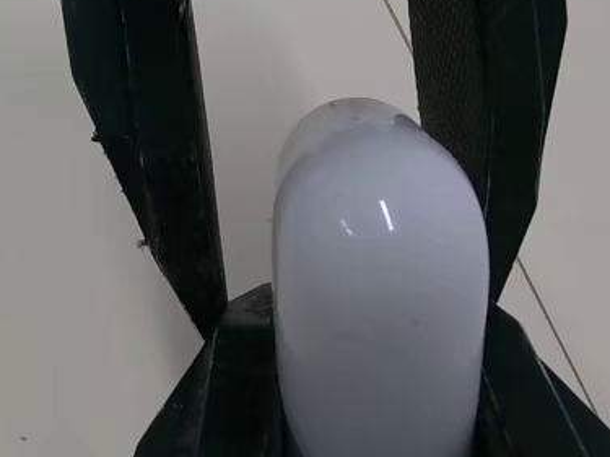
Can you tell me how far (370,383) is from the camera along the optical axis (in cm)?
6.0

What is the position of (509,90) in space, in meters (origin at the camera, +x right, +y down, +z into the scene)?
(0.026, -0.018, 0.082)

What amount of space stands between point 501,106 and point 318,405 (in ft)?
0.150

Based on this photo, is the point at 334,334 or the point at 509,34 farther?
the point at 509,34

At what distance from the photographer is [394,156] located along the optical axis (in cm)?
6.3

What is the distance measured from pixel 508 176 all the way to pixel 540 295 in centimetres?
20.8

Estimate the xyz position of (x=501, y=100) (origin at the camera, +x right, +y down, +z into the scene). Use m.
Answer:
(0.025, -0.017, 0.082)

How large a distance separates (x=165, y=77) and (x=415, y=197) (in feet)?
0.127

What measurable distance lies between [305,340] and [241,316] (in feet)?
0.051

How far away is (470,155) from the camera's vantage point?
3.47 inches

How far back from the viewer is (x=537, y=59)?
3.24 inches

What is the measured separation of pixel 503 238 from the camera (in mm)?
84

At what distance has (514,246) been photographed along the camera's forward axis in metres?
0.085

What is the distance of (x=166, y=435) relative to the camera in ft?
0.199

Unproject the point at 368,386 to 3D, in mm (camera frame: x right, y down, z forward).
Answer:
(6, 15, 60)

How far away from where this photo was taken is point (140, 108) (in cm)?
8.0

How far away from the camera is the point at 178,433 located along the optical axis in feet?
0.198
